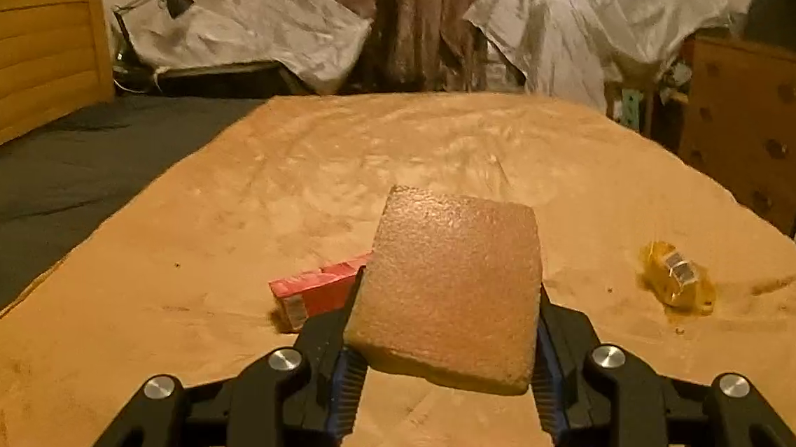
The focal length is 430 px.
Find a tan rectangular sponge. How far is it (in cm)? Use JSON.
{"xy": [446, 304], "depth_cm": 9.1}
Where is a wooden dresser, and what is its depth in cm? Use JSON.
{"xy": [773, 118], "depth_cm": 113.1}
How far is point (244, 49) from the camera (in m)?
1.779
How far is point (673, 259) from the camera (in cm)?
40.7
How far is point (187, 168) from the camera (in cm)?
75.1
